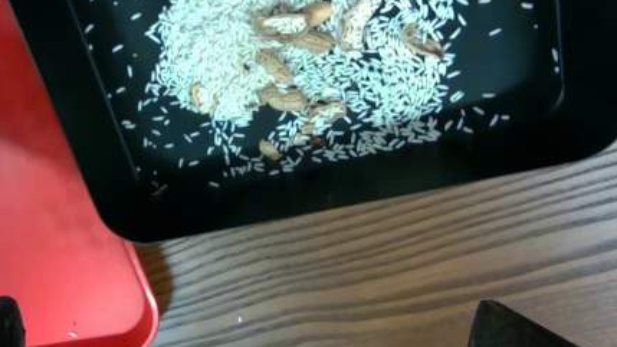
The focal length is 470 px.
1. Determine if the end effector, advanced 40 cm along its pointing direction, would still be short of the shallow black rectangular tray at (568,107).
nope
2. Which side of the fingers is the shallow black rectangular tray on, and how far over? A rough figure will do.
It comes to 17 cm right.
